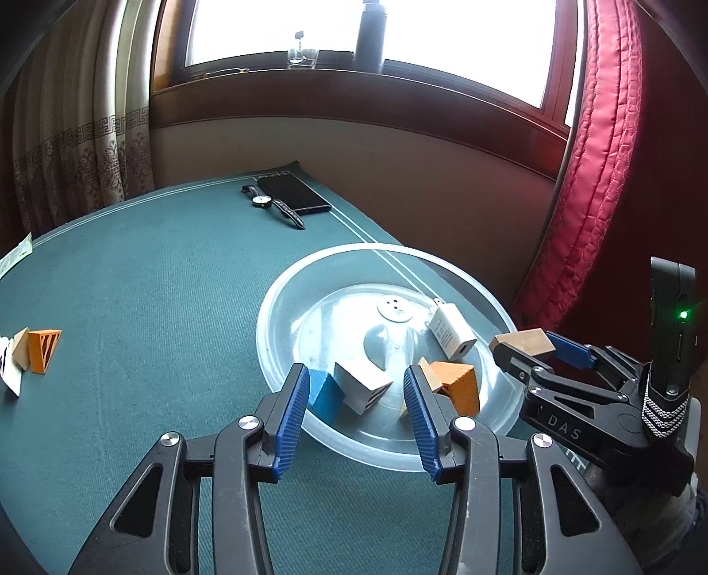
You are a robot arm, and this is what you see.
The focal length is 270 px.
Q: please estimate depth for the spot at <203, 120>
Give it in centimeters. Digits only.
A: 47.3
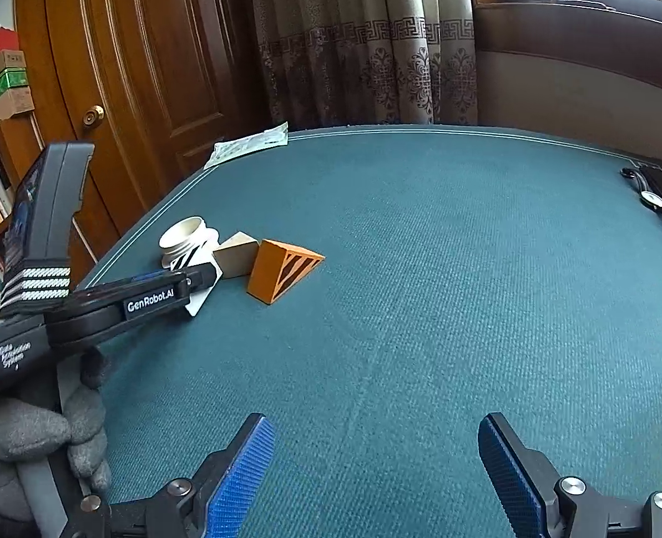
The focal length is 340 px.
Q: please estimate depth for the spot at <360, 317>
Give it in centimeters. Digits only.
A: 20.6
